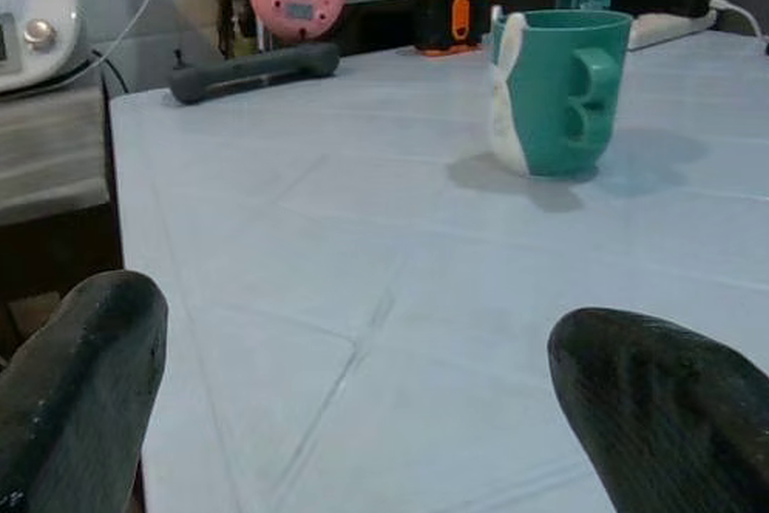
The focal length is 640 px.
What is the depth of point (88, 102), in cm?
73.2
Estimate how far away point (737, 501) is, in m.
0.063
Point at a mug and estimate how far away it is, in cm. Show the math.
Pixel: (556, 57)
Endpoints: (493, 91), (617, 93)
Apparent span = √((617 - 493)² + (93 - 91)²) = 124 px
True span ≈ 7.5 cm
Distance from the camera = focal length × true span / apparent span = 640 × 7.5 / 124 = 38.7 cm
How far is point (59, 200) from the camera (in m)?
0.479
